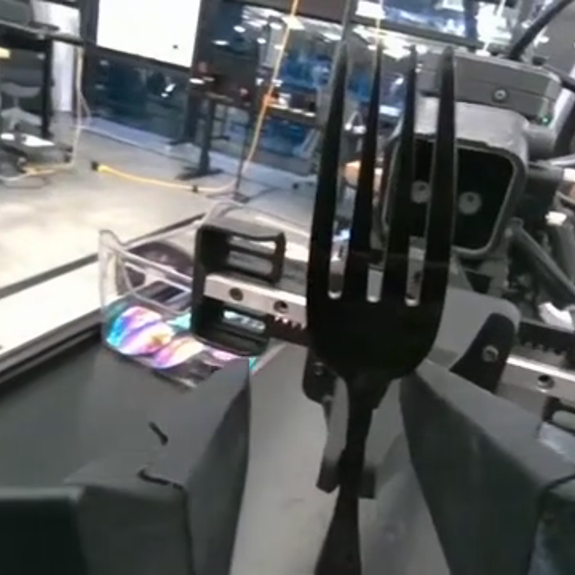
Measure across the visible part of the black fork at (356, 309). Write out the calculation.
Actual size ≈ 2.5 cm
Opposite edges: (306, 305), (442, 316)
Size in the image = sqrt((442 - 306)^2 + (316 - 305)^2) = 136 px
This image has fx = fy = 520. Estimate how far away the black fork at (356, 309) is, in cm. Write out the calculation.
Distance from the camera = focal length * actual size / size in the image = 520 * 2.5 / 136 = 9.6 cm
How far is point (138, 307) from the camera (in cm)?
52.1
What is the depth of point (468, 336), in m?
0.177
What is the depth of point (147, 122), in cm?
477.9
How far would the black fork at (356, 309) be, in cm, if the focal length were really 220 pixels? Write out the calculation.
Distance from the camera = focal length * actual size / size in the image = 220 * 2.5 / 136 = 4.0 cm
